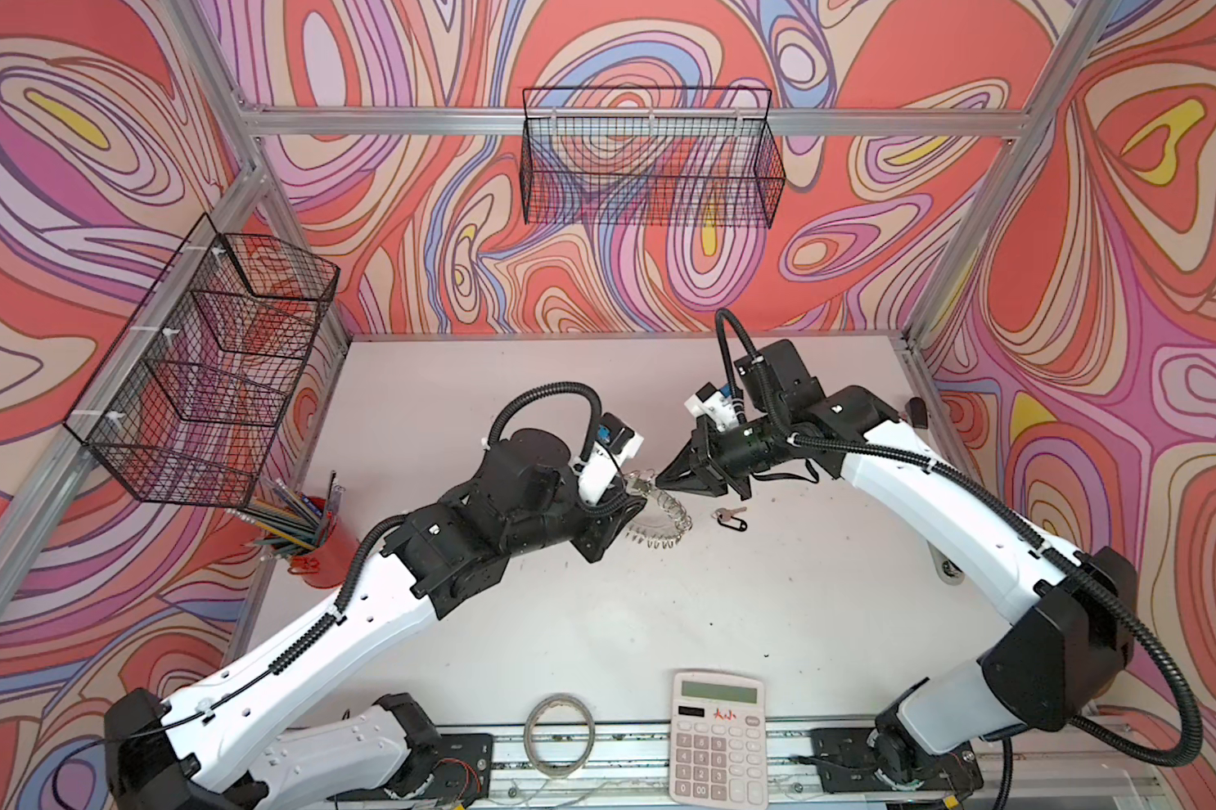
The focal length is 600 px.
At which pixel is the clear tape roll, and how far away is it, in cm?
(542, 768), 72.8 cm
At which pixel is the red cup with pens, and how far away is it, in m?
(290, 519), 0.852 m
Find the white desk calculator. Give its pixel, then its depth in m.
(718, 754), 0.740 m
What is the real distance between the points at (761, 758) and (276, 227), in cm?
110.1
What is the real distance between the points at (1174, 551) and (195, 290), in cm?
124.0
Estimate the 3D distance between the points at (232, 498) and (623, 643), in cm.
53.7
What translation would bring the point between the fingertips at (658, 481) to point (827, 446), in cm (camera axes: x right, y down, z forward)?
14.4, -6.0, -18.3
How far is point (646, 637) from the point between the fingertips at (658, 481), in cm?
25.7
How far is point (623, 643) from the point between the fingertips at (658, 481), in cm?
26.9
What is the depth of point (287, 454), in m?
1.071
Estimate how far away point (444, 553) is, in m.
0.491
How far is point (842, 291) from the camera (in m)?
1.226
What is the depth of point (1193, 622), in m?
0.680
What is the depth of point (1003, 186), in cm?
101.2
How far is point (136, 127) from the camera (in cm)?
73.2
